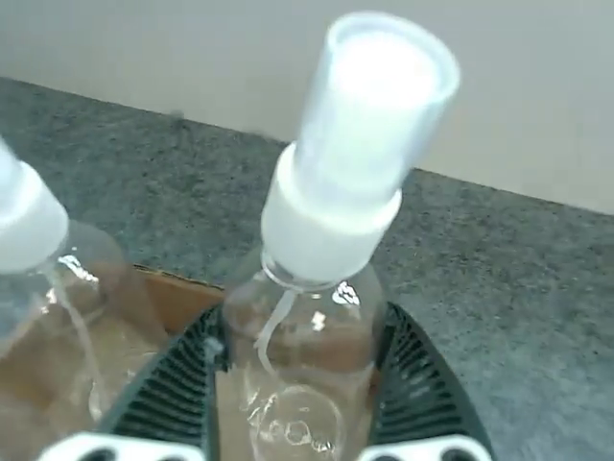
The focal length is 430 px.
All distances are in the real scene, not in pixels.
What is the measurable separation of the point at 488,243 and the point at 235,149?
0.18 meters

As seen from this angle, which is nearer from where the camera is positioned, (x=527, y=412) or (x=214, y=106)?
(x=527, y=412)

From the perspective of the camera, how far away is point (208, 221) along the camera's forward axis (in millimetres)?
259

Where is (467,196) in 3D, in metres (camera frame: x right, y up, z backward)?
(0.097, 0.022, -0.281)

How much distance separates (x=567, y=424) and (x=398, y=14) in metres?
0.21

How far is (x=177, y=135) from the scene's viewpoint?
315 mm

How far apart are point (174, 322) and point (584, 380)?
0.19 m

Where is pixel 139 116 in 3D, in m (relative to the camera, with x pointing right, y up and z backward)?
(-0.135, 0.087, -0.330)

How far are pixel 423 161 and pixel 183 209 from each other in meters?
0.16

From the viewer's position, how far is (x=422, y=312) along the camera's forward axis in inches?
8.70

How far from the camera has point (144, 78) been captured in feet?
1.04

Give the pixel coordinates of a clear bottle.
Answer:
(309, 385)

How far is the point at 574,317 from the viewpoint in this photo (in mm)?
222

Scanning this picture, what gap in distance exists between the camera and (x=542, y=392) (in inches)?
7.68

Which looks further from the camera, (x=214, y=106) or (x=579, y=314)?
(x=214, y=106)

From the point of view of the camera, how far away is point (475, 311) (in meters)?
0.22

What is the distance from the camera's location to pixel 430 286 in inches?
9.14

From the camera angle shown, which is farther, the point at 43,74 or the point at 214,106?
the point at 43,74
